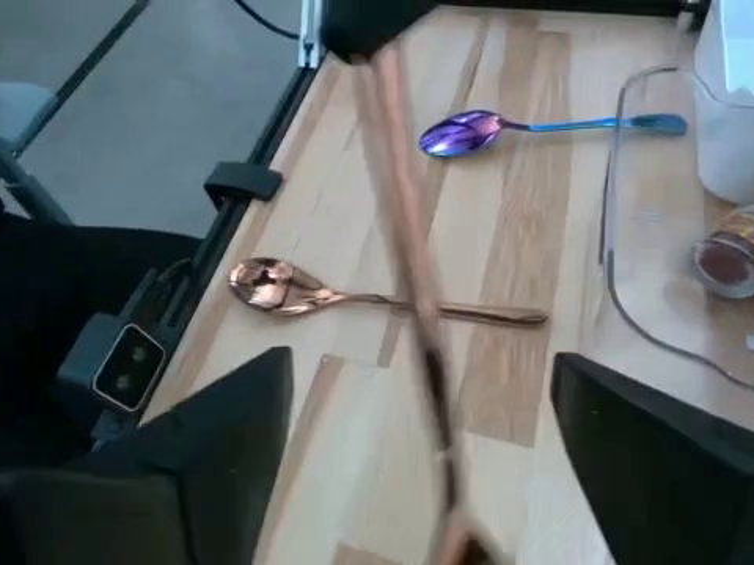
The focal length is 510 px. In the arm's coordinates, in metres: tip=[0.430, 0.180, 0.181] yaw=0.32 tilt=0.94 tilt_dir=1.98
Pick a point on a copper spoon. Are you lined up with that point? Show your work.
Copper spoon: at (274, 284)
Where the gripper would land if it went straight down: (442, 517)
Offset right in the image ≈ -0.100 m
Offset up in the image ≈ 0.139 m
Image right, in the arm's axes = (cos(yaw), sin(yaw)) = (cos(0.32), sin(0.32)) = (0.949, 0.315)
Image up, in the arm's axes = (-sin(yaw), cos(yaw)) = (-0.315, 0.949)
Move = offset right × image right + offset up × image up = -0.100 × (0.949, 0.315) + 0.139 × (-0.315, 0.949) = (-0.139, 0.100) m
New position = tip + move = (0.430, 0.180) + (-0.139, 0.100) = (0.291, 0.280) m
Length of the move = √((-0.139)² + 0.100²) = 0.171 m
Lined up (within 0.02 m)? 0.171 ≥ 0.02, so no
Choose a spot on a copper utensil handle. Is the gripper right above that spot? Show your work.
Copper utensil handle: at (490, 314)
Where the gripper would land if it went straight down: (442, 517)
Offset right in the image ≈ 0.039 m
Offset up in the image ≈ 0.118 m
Image right, in the arm's axes = (cos(yaw), sin(yaw)) = (cos(0.32), sin(0.32)) = (0.949, 0.315)
Image up, in the arm's axes = (-sin(yaw), cos(yaw)) = (-0.315, 0.949)
Move = offset right × image right + offset up × image up = 0.039 × (0.949, 0.315) + 0.118 × (-0.315, 0.949) = (0.000, 0.124) m
New position = tip + move = (0.430, 0.180) + (0.000, 0.124) = (0.430, 0.304) m
Length of the move = √(0.000² + 0.124²) = 0.124 m
Lined up (within 0.02 m)? 0.124 ≥ 0.02, so no
